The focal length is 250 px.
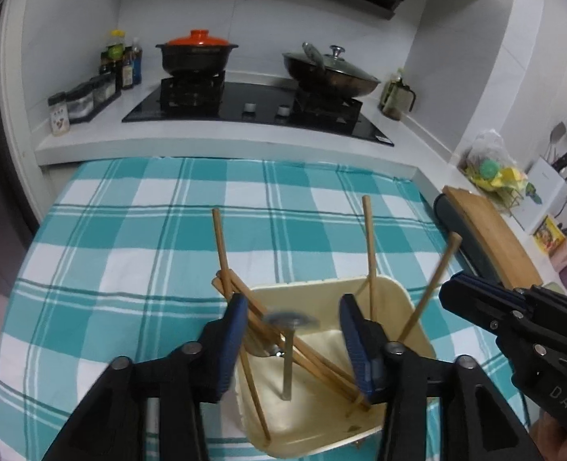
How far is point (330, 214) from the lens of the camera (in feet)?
1.502

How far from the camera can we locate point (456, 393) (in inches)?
2.09

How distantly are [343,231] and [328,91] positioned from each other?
46.4cm

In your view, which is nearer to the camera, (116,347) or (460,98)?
(116,347)

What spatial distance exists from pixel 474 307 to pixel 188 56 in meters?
0.751

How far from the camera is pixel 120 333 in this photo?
233 millimetres

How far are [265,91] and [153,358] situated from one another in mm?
839

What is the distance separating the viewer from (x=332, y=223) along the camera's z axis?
44.0 cm

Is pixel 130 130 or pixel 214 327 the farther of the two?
pixel 130 130

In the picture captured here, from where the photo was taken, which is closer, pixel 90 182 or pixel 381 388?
pixel 381 388

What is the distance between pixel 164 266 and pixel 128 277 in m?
0.056

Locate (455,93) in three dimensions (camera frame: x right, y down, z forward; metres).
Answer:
(0.603, -0.492, 0.626)

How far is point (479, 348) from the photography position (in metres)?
0.295

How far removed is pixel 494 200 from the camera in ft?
1.985

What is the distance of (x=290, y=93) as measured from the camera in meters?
0.820

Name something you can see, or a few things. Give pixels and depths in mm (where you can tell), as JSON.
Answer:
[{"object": "black hob", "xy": [253, 106], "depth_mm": 574}, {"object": "lidded wok", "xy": [330, 72], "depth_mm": 558}, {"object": "cream bin", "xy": [394, 289], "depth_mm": 213}, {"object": "metal spoon", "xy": [287, 357]}, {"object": "red-lidded pot", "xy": [196, 51], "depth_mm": 511}, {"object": "teal checked cloth", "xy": [132, 251], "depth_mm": 316}]

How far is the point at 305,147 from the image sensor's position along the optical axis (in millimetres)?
527

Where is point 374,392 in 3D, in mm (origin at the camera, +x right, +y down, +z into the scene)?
(29, 53, 65)
